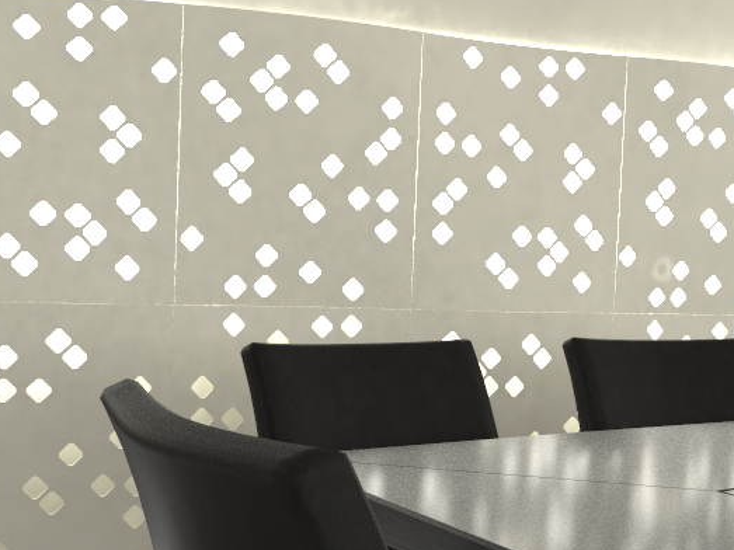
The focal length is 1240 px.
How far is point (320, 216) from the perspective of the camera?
2882 millimetres

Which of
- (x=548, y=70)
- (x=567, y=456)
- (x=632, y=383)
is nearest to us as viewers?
(x=567, y=456)

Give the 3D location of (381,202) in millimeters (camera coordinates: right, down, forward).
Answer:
(32, -172, 3011)

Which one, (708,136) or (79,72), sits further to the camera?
(708,136)

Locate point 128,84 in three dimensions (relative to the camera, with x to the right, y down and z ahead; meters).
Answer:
(-0.51, -0.41, 2.65)

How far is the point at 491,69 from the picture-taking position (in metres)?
3.09

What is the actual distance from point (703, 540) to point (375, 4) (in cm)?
218

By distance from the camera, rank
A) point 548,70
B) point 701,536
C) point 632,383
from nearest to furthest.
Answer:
point 701,536 → point 632,383 → point 548,70

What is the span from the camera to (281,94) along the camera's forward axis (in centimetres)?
288

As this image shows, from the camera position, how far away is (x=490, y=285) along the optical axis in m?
3.07

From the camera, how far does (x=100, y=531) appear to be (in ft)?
8.70

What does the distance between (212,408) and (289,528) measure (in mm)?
2060

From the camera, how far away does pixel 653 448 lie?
1.51 metres

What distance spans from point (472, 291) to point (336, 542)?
7.74 ft

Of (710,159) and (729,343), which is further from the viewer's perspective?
(710,159)

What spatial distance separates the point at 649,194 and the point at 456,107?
0.61m

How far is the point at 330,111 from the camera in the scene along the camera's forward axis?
9.40 feet

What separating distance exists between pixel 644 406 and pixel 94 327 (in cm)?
116

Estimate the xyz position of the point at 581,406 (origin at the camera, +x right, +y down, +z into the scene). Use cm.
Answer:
(34, 21, 202)

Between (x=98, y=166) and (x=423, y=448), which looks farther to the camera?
(x=98, y=166)

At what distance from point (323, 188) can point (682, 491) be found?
69.2 inches

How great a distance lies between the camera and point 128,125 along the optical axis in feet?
8.90

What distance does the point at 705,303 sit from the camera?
3.43 meters
